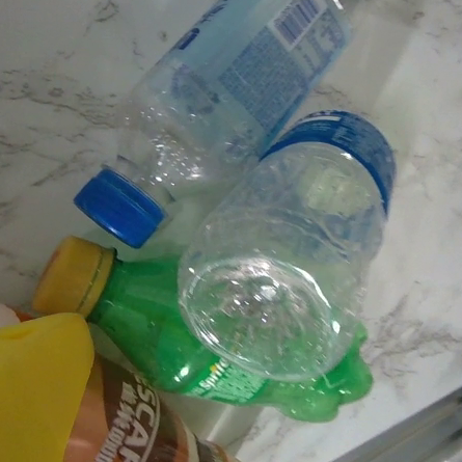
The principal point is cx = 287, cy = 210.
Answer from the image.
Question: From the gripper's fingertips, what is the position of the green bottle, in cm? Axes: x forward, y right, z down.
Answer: (5.9, -6.2, 0.4)

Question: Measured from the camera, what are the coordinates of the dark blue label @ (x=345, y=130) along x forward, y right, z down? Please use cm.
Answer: (18.0, 2.6, -3.6)

